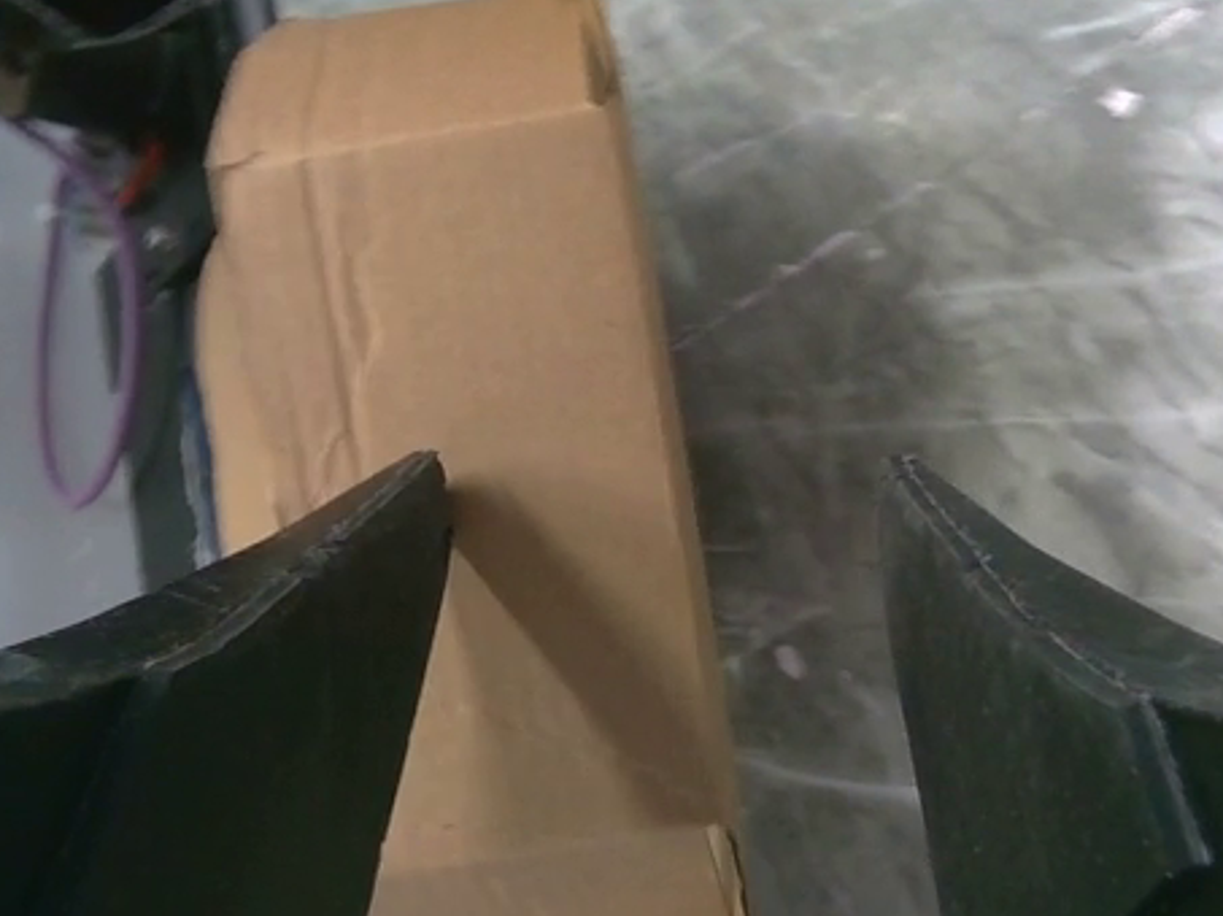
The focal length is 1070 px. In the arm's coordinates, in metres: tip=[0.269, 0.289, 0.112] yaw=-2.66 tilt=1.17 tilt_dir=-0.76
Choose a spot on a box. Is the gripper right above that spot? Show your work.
Box: at (433, 266)
Spot straight below the gripper: (669, 481)
Offset right in the picture ≈ -0.024 m
Offset up in the picture ≈ 0.030 m
Picture right, in the arm's axes = (cos(yaw), sin(yaw)) = (cos(-2.66), sin(-2.66)) = (-0.886, -0.463)
Picture up, in the arm's axes = (-sin(yaw), cos(yaw)) = (0.463, -0.886)
Move = offset right × picture right + offset up × picture up = -0.024 × (-0.886, -0.463) + 0.030 × (0.463, -0.886) = (0.035, -0.015) m
New position = tip + move = (0.269, 0.289) + (0.035, -0.015) = (0.304, 0.274) m
Length of the move = √(0.035² + (-0.015)²) = 0.038 m
Lined up (within 0.02 m)? 0.038 ≥ 0.02, so no
